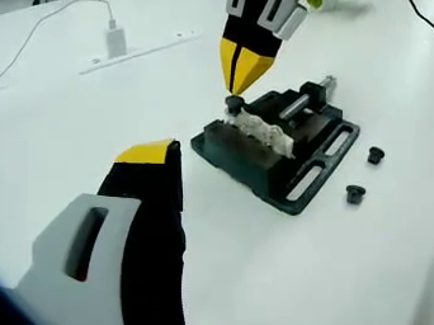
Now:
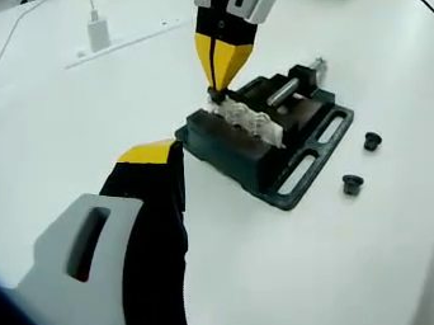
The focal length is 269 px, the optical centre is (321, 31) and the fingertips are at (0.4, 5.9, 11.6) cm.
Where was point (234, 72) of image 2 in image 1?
[250, 83]
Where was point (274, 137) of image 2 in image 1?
[285, 148]
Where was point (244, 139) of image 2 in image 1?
[257, 148]
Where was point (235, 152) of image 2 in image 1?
[247, 161]
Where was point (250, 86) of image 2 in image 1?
[263, 100]
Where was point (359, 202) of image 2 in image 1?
[361, 211]
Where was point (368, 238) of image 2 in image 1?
[368, 244]
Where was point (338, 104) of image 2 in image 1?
[345, 120]
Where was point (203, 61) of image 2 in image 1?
[225, 69]
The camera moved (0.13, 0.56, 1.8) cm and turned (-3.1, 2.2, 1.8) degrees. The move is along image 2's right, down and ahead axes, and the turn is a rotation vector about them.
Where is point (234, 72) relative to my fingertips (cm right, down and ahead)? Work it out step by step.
Same point in image 1: (250, 83)
Lens distortion: small
With the camera's turn undone = (250, 83) rotated by (3.1, -2.2, -1.8) degrees = (241, 71)
Parallax in x = 241 - 234 = 7 px, too small to triangulate
Estimated depth ≈ 20.1 cm
Right of the camera ≈ -6.8 cm
Down from the camera ≈ 3.3 cm
From the fingertips = (right, down, depth) - fingertips = (-6.8, 3.3, 20.1) - (0.4, 5.9, 11.6) = (-7.2, -2.6, 8.5) cm
Would closing now pinch that exact spot? no
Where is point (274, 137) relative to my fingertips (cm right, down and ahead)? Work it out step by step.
Same point in image 1: (285, 148)
Lens distortion: too large to triangulate
Estimated depth ≈ 20.7 cm
Right of the camera ≈ -3.8 cm
Down from the camera ≈ 8.8 cm
From the fingertips = (right, down, depth) - fingertips = (-3.8, 8.8, 20.7) - (0.4, 5.9, 11.6) = (-4.2, 2.9, 9.1) cm
Would closing now pinch that exact spot? no
